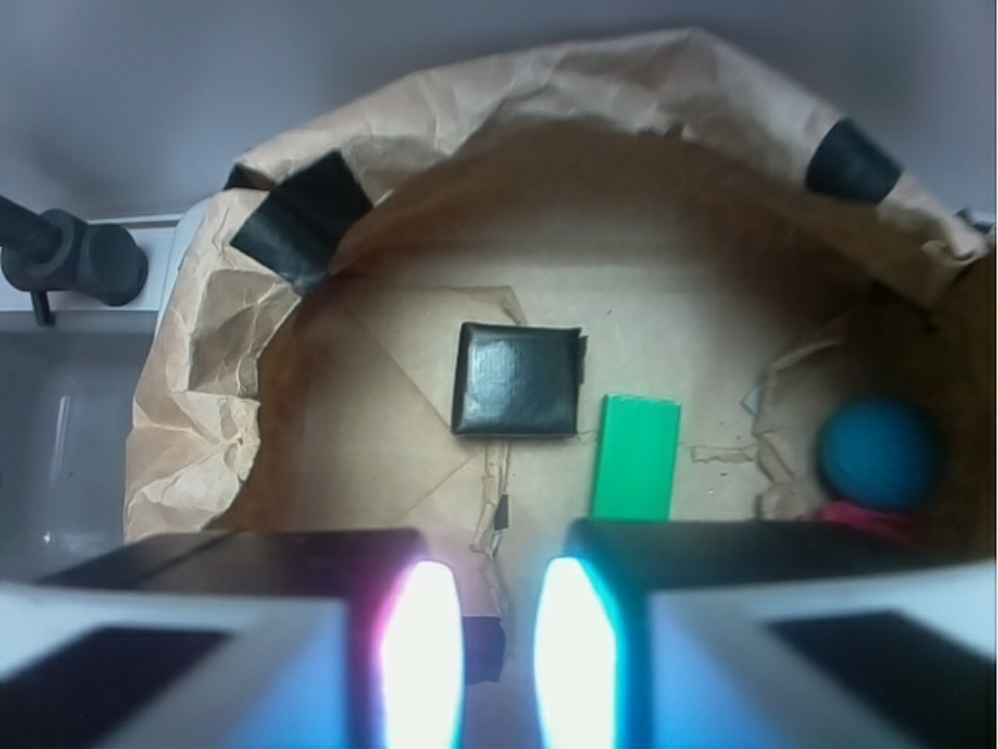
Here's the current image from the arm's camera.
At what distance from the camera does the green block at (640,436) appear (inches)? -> about 7.7 in
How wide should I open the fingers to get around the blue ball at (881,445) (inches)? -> about 1.5 in
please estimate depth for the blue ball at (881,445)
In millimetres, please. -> about 165 mm
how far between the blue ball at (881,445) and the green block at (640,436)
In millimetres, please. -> about 81 mm
